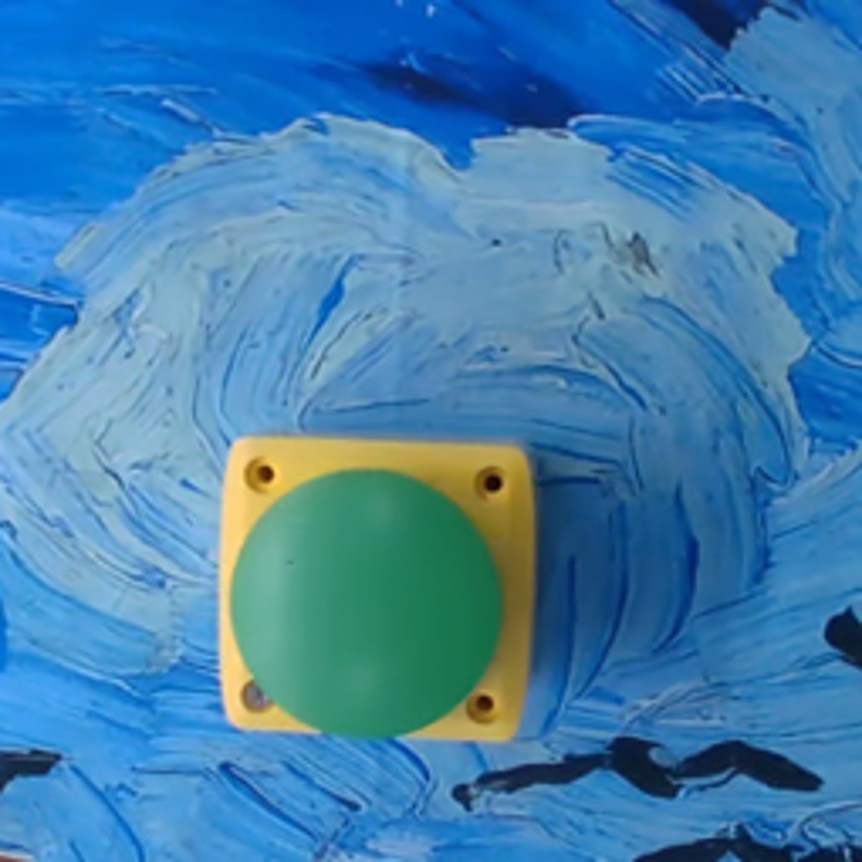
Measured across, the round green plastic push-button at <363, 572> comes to 58mm.
